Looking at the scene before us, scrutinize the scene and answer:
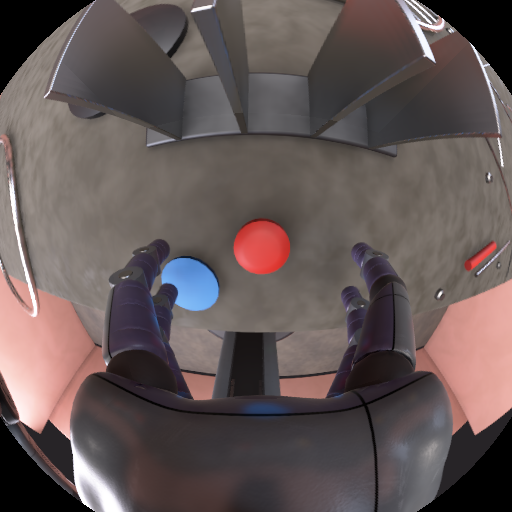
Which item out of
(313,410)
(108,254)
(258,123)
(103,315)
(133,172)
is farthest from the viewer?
(103,315)

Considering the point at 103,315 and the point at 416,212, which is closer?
the point at 416,212

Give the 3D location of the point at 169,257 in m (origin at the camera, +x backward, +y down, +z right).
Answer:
(-0.186, 0.002, -0.096)

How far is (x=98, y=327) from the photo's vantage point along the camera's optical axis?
1.364 metres

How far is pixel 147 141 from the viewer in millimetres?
131

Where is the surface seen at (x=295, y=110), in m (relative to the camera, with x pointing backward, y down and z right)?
(-0.122, -0.128, 0.035)

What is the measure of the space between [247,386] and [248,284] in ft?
1.684

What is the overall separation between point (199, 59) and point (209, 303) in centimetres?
27.6

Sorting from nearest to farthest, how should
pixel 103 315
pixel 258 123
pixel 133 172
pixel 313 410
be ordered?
1. pixel 313 410
2. pixel 258 123
3. pixel 133 172
4. pixel 103 315

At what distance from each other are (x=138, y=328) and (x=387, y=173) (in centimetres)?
23.2

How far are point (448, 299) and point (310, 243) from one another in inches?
14.03

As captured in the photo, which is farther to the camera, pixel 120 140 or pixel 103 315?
pixel 103 315

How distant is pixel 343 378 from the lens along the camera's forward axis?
0.236 ft

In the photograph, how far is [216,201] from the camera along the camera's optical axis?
16.3 centimetres

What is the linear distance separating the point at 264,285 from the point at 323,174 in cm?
13.0

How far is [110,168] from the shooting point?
145 millimetres

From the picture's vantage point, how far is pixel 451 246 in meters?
0.172

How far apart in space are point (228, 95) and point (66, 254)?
341 millimetres

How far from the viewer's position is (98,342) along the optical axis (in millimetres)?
1492

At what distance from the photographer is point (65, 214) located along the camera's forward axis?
163mm

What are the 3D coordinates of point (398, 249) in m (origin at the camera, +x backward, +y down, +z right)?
(-0.178, -0.008, 0.177)

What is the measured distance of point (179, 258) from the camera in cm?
18.0
